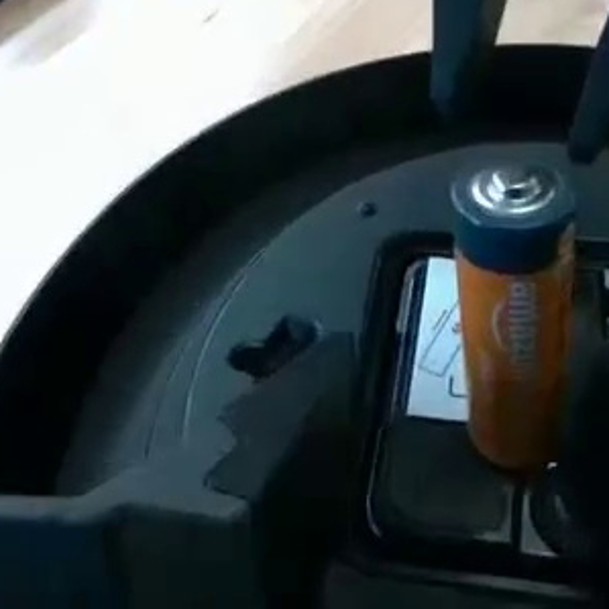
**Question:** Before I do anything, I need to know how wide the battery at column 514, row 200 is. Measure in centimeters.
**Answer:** 1.4 cm

